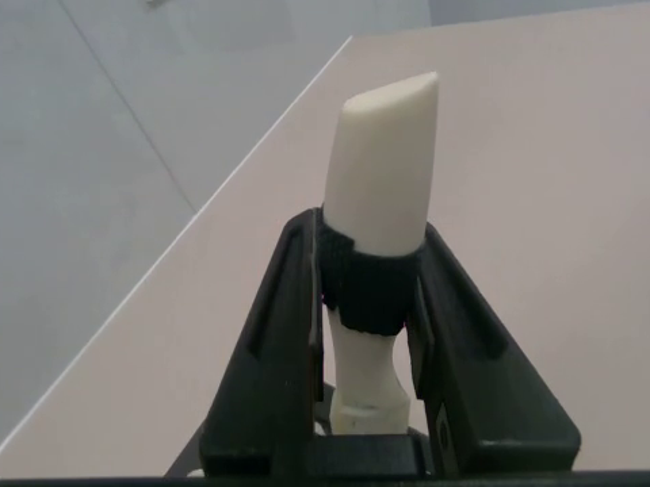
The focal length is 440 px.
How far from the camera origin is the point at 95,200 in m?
0.543

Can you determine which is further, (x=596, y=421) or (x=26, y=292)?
(x=26, y=292)

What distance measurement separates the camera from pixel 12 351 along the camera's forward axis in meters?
0.482

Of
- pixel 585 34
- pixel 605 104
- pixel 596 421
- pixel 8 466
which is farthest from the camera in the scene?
pixel 585 34

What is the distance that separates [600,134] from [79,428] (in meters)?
0.710

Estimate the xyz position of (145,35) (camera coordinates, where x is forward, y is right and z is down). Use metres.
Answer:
(0.570, -0.233, -0.269)

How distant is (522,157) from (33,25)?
0.585m

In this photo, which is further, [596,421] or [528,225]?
[528,225]

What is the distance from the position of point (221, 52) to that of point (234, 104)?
8.4cm

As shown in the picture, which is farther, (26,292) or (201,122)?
(201,122)

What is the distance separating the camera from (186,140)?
65.6 centimetres

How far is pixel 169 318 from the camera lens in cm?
52.4

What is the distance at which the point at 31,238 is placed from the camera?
48.3cm

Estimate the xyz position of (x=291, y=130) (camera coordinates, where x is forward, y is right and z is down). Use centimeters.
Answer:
(79.1, -6.1, -20.2)

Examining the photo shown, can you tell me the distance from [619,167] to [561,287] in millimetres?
211

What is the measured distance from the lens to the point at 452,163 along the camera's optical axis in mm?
602

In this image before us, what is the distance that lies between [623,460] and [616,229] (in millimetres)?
244

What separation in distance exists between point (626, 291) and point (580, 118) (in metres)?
0.312

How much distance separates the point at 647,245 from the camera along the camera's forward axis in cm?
43.2

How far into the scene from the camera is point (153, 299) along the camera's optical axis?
55.6 cm

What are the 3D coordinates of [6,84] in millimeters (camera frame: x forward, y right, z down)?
(440, -322, -160)

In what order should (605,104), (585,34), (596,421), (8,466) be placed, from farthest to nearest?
(585,34) > (605,104) > (8,466) > (596,421)

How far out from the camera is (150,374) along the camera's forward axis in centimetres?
47.1
